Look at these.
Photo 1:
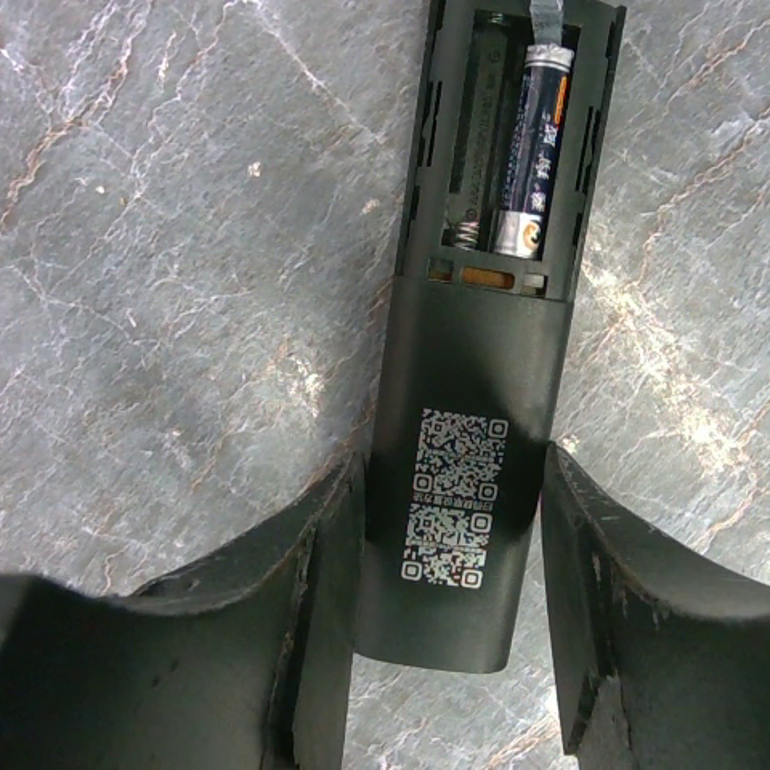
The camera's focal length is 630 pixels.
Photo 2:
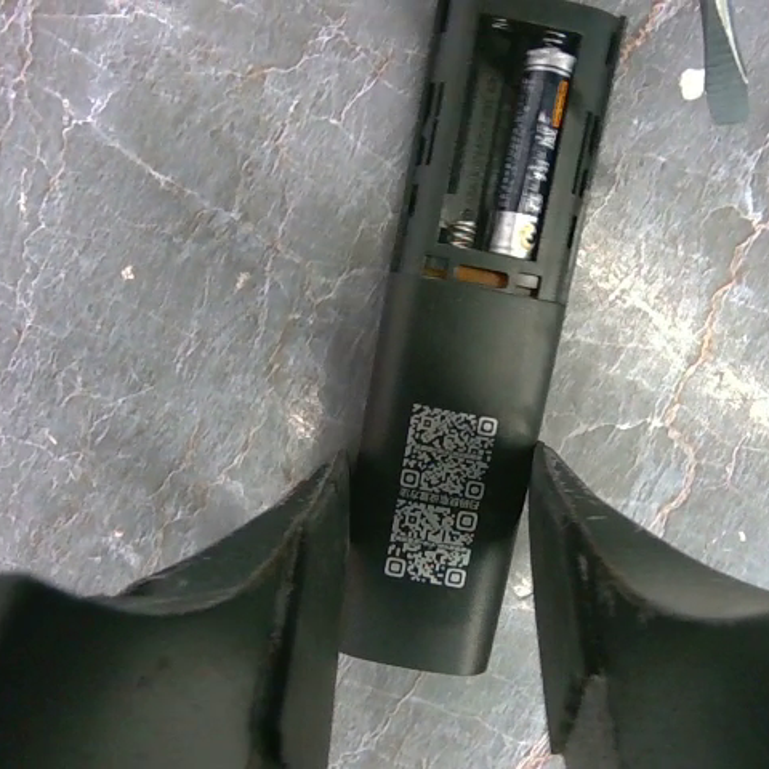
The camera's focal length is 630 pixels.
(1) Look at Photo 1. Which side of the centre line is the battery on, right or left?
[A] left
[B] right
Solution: B
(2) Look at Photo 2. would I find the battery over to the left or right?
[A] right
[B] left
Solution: A
